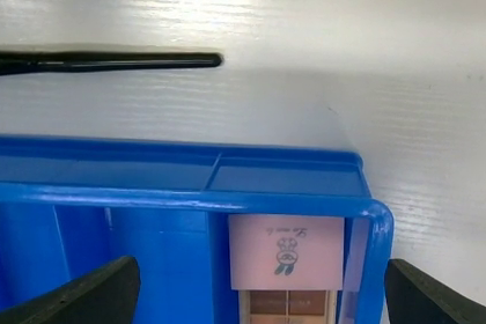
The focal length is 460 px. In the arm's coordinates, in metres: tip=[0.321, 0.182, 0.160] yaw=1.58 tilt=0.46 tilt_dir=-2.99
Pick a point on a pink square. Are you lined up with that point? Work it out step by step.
Pink square: pixel (281, 252)
Spot straight below the gripper: (275, 195)
Error right in the image: about -0.002 m
Error up in the image: about -0.065 m
Image right, in the arm's axes = (cos(yaw), sin(yaw)) = (cos(1.58), sin(1.58)) = (-0.009, 1.000)
Image up, in the arm's axes = (-sin(yaw), cos(yaw)) = (-1.000, -0.009)
Move = error right * image right + error up * image up = -0.002 * (-0.009, 1.000) + (-0.065) * (-1.000, -0.009) = (0.065, -0.001) m
New position = tip + move = (0.321, 0.182) + (0.065, -0.001) = (0.386, 0.181) m
Length of the move = sqrt(0.065^2 + (-0.001)^2) = 0.065 m
Lined up (within 0.02 m)? 0.065 >= 0.02, so no
